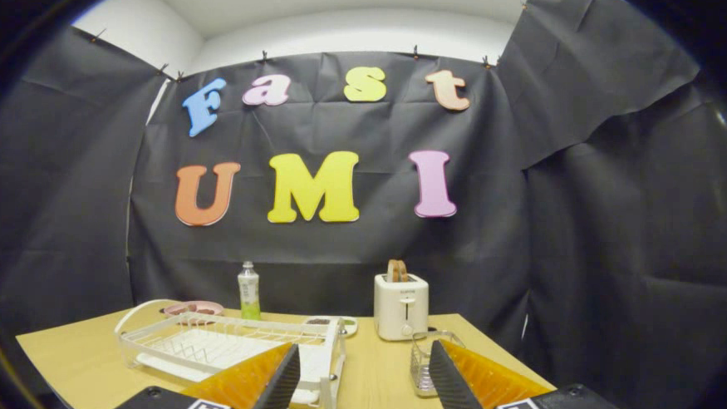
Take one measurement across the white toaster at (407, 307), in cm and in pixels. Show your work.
True span ≈ 13.4 cm
Edges: (374, 307), (428, 307)
Apparent span = 428 - 374 = 54 px
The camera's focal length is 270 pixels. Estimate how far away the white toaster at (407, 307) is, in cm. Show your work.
Depth = focal length · true span / apparent span = 270 · 13.4 / 54 = 67.0 cm
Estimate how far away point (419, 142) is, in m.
1.033
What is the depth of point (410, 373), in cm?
44.6
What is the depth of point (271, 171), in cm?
97.4
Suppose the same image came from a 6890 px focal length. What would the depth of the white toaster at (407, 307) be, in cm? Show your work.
Depth = focal length · true span / apparent span = 6890 · 13.4 / 54 = 1709.7 cm
